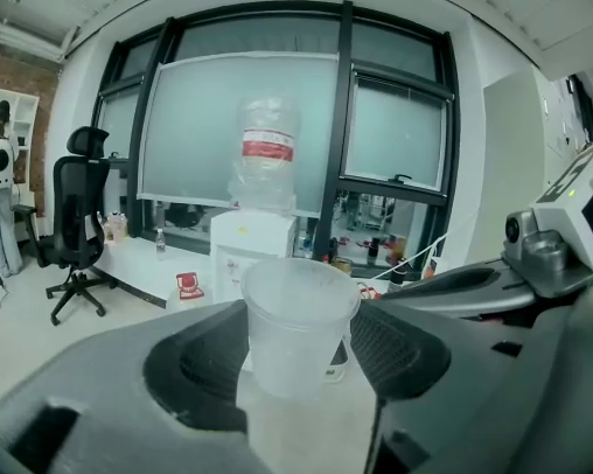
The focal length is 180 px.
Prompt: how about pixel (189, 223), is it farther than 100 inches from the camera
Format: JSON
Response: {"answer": false}

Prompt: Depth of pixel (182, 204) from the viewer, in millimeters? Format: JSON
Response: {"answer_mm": 1336}

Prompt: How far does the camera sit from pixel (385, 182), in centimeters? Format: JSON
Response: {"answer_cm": 106.7}

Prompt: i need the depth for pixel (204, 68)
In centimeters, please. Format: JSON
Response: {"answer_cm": 94.5}

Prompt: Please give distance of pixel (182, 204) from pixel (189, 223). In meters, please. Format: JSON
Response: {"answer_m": 0.170}

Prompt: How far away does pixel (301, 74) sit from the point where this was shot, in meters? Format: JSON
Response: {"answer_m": 0.936}

